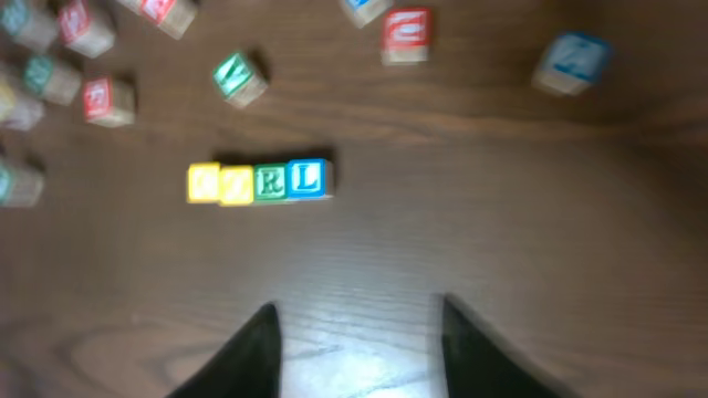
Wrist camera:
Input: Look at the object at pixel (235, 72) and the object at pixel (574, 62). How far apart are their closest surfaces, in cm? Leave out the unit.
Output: 22.5
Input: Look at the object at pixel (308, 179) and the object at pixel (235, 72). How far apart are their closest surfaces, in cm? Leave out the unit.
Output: 7.9
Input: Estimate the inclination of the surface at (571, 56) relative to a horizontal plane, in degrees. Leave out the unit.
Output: 4
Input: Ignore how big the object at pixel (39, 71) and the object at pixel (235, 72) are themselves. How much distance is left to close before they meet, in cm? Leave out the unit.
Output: 17.2
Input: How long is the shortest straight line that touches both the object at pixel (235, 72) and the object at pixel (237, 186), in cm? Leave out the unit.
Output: 6.0
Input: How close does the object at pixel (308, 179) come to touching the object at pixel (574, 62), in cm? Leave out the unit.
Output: 17.3
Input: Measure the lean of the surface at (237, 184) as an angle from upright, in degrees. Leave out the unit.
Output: 90
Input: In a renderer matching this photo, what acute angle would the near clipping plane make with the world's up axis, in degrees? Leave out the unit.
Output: 79
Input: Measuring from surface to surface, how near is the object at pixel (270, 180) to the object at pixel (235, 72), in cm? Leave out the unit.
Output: 6.4
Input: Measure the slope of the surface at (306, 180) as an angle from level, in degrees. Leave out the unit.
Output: 2
